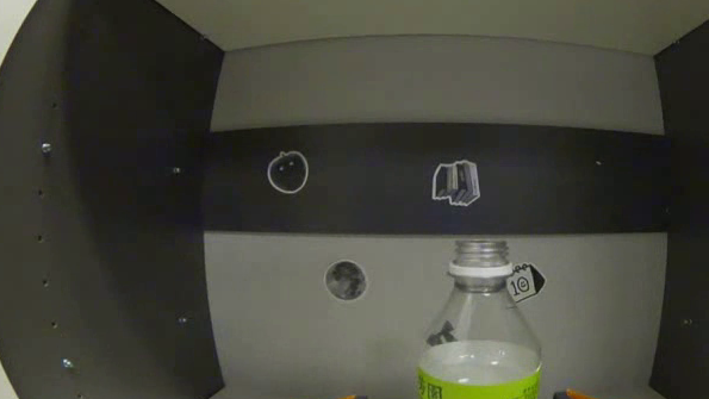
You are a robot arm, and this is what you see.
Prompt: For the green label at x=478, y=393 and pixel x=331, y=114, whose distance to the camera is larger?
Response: pixel x=331, y=114

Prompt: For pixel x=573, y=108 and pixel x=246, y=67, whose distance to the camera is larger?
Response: pixel x=246, y=67

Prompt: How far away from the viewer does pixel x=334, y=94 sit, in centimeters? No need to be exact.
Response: roughly 37 centimeters

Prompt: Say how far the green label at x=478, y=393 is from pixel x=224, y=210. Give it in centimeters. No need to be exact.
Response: roughly 32 centimeters

